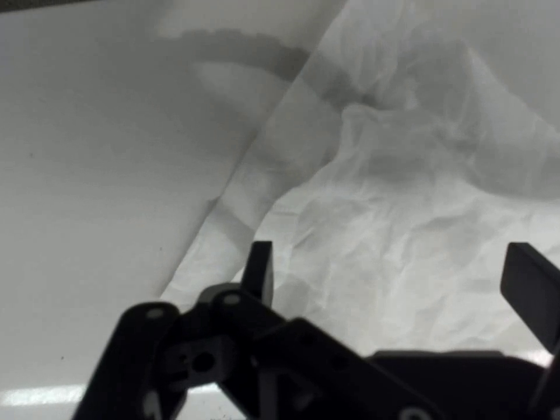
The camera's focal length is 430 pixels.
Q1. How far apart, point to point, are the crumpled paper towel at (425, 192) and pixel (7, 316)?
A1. 21.1 centimeters

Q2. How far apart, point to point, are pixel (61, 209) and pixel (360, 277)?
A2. 14.5 centimeters

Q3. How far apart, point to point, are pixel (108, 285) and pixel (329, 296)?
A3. 10.7 centimeters

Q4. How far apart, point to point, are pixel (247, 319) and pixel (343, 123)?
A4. 11.2 centimeters

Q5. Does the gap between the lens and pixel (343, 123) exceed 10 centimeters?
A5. yes

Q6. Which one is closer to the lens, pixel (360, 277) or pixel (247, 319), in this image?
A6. pixel (247, 319)

